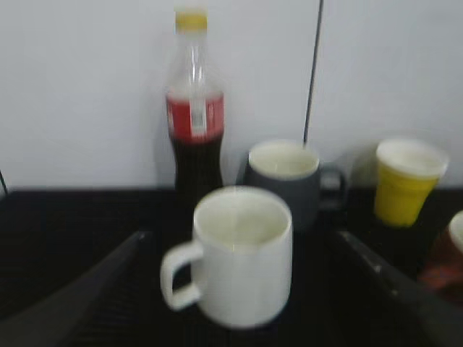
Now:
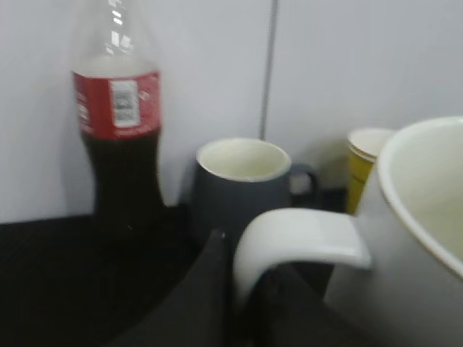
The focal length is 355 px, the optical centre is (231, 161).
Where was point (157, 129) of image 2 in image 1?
[220, 134]
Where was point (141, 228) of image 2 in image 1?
hidden
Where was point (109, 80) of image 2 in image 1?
[189, 103]
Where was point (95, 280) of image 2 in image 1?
[172, 234]
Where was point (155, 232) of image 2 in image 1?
hidden
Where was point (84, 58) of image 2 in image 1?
[174, 87]
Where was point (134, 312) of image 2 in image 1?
hidden
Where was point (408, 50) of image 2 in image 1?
[439, 75]
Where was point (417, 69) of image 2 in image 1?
[448, 90]
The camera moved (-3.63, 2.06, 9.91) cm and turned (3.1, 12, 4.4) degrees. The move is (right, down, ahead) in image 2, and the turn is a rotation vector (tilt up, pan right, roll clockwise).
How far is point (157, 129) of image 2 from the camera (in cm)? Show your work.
In image 1: (220, 134)
Lens distortion: small
Corrected for the turn = (220, 134) rotated by (-3.1, -12, -4.4) degrees = (143, 157)
Disparity in y = 157 - 129 = 28 px
Pixels from centre = 157 - 161 = -4 px
Depth = (focal length * move down - pixels from centre * move ahead) / disparity = (355 * 2.06 - (-4) * 9.91) / 28 = (731.3 - (-39.64)) / 28 = 770.94 / 28 = 27.5 cm
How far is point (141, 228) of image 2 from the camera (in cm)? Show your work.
In image 1: hidden, so can't triangulate
Depth ~ 29.1 cm
